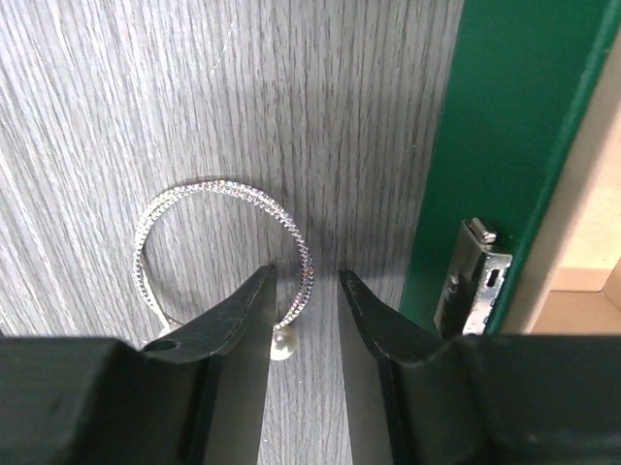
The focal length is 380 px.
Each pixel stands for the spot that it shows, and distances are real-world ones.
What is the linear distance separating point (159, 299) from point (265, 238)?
2.08 inches

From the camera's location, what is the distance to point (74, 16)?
10.3 centimetres

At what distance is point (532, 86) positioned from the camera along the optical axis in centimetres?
7.5

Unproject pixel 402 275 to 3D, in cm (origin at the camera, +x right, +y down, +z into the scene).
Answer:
(3.7, 1.8, 15.4)

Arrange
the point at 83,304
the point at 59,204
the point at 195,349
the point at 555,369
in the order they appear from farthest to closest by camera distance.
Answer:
1. the point at 83,304
2. the point at 59,204
3. the point at 195,349
4. the point at 555,369

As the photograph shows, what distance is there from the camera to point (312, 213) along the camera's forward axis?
13.8 cm

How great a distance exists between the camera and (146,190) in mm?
129

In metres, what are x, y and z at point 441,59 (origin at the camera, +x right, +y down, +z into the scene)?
(0.039, -0.052, 0.114)

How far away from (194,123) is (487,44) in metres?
0.09

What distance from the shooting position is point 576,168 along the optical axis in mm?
68

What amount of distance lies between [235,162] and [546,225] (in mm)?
91

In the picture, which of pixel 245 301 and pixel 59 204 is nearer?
pixel 245 301

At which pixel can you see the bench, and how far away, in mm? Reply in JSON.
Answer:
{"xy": [116, 87], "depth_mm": 112}

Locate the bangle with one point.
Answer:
(221, 184)

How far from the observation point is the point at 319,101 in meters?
0.12

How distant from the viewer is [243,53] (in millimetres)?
110

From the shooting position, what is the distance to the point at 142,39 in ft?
0.35

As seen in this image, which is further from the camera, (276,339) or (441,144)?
(276,339)

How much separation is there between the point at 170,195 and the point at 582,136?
0.376 ft
